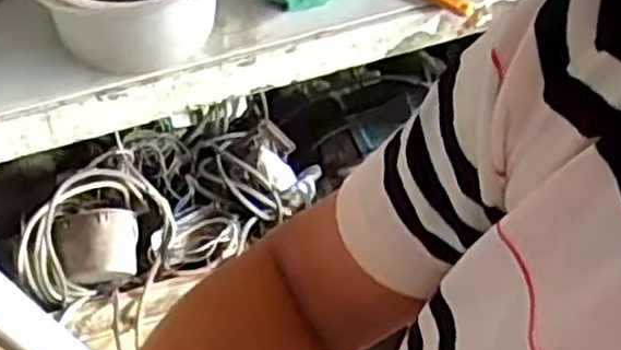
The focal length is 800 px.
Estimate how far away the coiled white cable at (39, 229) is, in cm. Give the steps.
Opposite edges: (19, 282), (147, 181)
True span ≈ 18.5 cm
Span in the image = √((147 - 19)² + (282 - 181)²) = 163 px
Distance = focal length × true span / span in the image = 800 × 18.5 / 163 = 90.8 cm
